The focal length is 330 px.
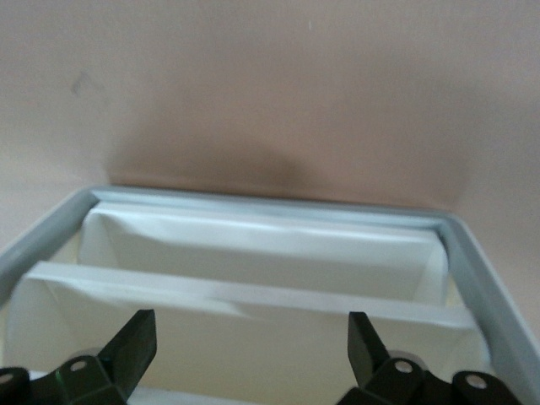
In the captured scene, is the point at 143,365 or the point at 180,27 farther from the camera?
the point at 180,27

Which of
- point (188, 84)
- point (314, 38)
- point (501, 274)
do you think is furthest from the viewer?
point (501, 274)

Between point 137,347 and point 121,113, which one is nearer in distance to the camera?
point 137,347

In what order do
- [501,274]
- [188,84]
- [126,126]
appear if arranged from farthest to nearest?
[501,274] → [126,126] → [188,84]

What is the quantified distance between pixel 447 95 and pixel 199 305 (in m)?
0.186

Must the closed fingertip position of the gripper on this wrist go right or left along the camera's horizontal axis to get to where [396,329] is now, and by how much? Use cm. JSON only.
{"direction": "right", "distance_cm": 7.5}

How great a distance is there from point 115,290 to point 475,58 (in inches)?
9.34

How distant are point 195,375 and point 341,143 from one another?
0.197m

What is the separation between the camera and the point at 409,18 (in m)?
0.169

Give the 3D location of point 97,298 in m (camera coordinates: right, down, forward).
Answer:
(-0.104, 0.055, 0.193)

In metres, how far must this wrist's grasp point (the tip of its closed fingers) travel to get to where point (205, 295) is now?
0.032

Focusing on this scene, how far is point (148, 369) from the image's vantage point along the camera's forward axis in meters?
0.244

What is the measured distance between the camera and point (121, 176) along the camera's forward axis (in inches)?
10.18

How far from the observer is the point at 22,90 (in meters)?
0.229

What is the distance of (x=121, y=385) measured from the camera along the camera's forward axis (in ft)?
0.386

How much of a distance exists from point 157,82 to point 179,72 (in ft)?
0.057

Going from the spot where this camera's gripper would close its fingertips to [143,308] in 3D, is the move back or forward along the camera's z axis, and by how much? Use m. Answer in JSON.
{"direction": "forward", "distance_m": 0.028}

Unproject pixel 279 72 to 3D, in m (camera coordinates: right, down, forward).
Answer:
(0.004, -0.080, 0.195)

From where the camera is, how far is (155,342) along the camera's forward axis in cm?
15.2

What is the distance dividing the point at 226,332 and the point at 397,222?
0.135 meters

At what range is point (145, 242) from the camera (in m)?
0.255

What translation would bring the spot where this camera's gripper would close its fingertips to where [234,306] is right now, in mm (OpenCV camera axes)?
(-10, -7, 14)

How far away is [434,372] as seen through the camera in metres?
0.188

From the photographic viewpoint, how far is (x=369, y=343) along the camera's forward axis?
119 mm

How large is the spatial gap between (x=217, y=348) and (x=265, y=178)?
11.9 centimetres

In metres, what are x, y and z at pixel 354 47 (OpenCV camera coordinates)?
(0.046, -0.088, 0.181)

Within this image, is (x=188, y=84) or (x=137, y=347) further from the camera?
(x=188, y=84)
